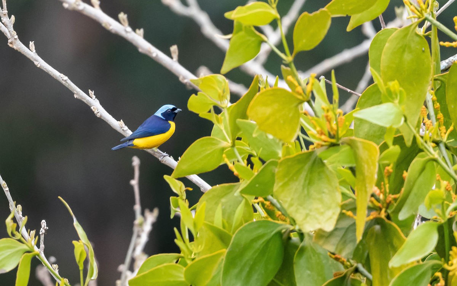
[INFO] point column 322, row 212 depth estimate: 93cm
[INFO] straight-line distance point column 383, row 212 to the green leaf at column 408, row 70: 19cm
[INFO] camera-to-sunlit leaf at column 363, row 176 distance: 91cm
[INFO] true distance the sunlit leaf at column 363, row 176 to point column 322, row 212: 7cm
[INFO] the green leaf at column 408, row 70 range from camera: 98cm
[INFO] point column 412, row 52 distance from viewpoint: 98cm
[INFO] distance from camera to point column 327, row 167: 94cm
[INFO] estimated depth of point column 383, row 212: 95cm
